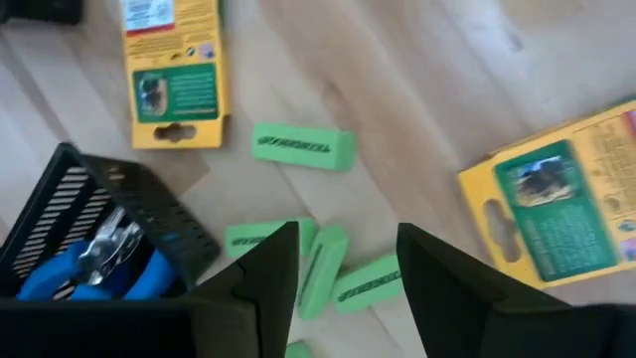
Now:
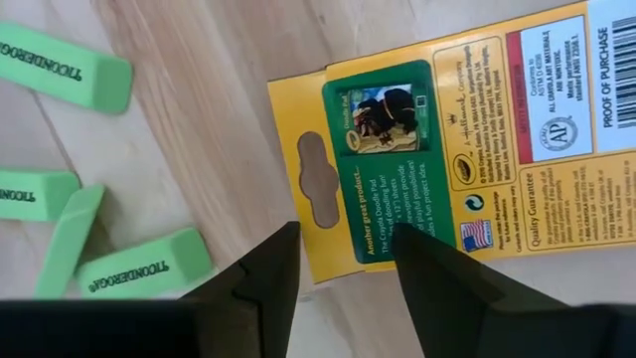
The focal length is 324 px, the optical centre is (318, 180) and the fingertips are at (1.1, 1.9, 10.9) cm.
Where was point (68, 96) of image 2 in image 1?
[315, 164]
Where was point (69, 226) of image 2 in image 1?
[331, 253]
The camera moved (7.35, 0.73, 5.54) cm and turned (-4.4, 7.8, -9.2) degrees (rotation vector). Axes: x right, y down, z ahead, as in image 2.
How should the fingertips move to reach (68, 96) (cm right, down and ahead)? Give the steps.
In image 1: (315, 164)
Lens distortion: small
With the camera's turn undone = (315, 164) rotated by (4.4, -7.8, 9.2) degrees = (275, 135)
Parallax in x = 275 - 68 = 207 px
Pixels from centre = 275 - 318 = -43 px
Depth = (focal length × move right - pixels from centre × move ahead) / parallax = (324 × 7.35 - (-43) × 5.54) / 207 = (2381.4 - (-238.22)) / 207 = 2619.62 / 207 = 12.7 cm
Right of the camera = (x - centre x) × depth / focal length = (68 - 318) × 12.7 / 324 = -9.8 cm
Down from the camera = (y - centre y) × depth / focal length = (96 - 180) × 12.7 / 324 = -3.3 cm
Offset = (right, down, depth) - fingertips = (-9.8, -3.3, 12.7) - (1.1, 1.9, 10.9) = (-10.9, -5.2, 1.8) cm
Would closing now pinch that exact spot? no
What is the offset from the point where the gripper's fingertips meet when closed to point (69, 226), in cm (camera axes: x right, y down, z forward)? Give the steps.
In image 1: (331, 253)
Lens distortion: small
With the camera's turn undone = (331, 253) rotated by (4.4, -7.8, 9.2) degrees = (277, 225)
Parallax in x = 277 - 69 = 208 px
Pixels from centre = 277 - 318 = -41 px
Depth = (focal length × move right - pixels from centre × move ahead) / parallax = (324 × 7.35 - (-41) × 5.54) / 208 = (2381.4 - (-227.14)) / 208 = 2608.54 / 208 = 12.5 cm
Right of the camera = (x - centre x) × depth / focal length = (69 - 318) × 12.5 / 324 = -9.6 cm
Down from the camera = (y - centre y) × depth / focal length = (226 - 180) × 12.5 / 324 = 1.8 cm
Offset = (right, down, depth) - fingertips = (-9.6, 1.8, 12.5) - (1.1, 1.9, 10.9) = (-10.7, -0.1, 1.6) cm
Would closing now pinch that exact spot? no
